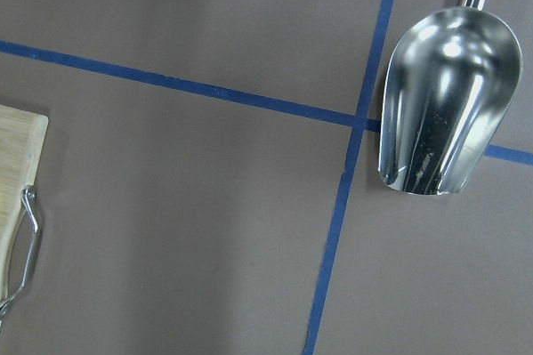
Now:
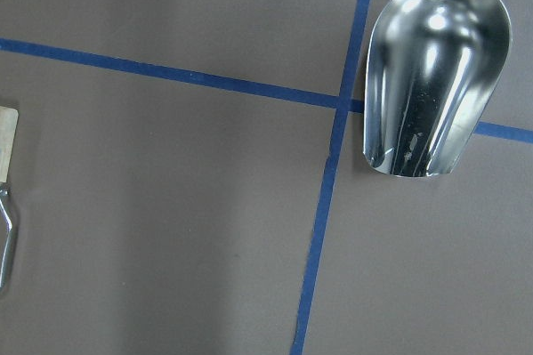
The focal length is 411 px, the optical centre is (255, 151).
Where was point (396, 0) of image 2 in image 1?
[414, 28]
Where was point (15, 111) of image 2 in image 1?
[46, 118]
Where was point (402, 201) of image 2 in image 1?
[413, 217]
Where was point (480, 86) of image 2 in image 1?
[490, 112]
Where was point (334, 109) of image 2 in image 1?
[350, 127]
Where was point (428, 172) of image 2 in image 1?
[439, 190]
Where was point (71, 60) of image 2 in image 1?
[102, 72]
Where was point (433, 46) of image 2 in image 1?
[447, 72]
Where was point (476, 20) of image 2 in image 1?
[489, 49]
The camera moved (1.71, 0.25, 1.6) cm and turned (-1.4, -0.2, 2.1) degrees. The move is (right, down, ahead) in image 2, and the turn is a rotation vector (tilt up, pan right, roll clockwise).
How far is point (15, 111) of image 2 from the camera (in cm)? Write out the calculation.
In image 1: (46, 118)
Lens distortion: small
Without the rotation = (46, 118) rotated by (1.4, 0.2, -2.1) degrees = (46, 116)
Parallax in x = 46 - 15 = 31 px
Pixels from centre = 46 - 255 = -209 px
Depth = (focal length * move right - pixels from centre * move ahead) / parallax = (411 * 1.71 - (-209) * 1.6) / 31 = (702.81 - (-334.4)) / 31 = 1037.21 / 31 = 33.5 cm
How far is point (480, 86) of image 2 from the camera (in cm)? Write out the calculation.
In image 1: (490, 112)
Lens distortion: small
Without the rotation = (490, 112) rotated by (1.4, 0.2, -2.1) degrees = (491, 93)
Parallax in x = 491 - 480 = 11 px
Pixels from centre = 491 - 255 = 236 px
Depth = (focal length * move right - pixels from centre * move ahead) / parallax = (411 * 1.71 - 236 * 1.6) / 11 = (702.81 - 377.6) / 11 = 325.21 / 11 = 29.6 cm
